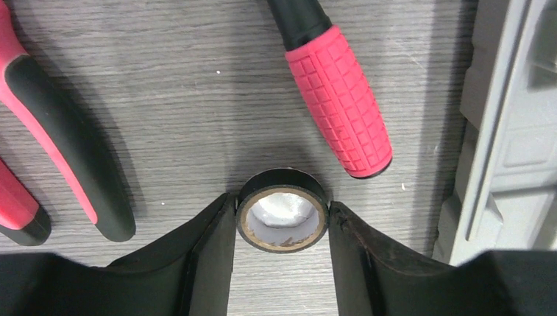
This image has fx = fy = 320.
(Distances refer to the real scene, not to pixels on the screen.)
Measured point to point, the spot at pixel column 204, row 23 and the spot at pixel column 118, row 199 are 8.0 centimetres apart.
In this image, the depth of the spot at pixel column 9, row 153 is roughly 13.7 centimetres.
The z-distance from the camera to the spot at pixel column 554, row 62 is 10.0 centimetres.
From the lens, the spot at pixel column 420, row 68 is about 11.9 centimetres away.
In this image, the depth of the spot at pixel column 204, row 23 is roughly 11.0 centimetres.
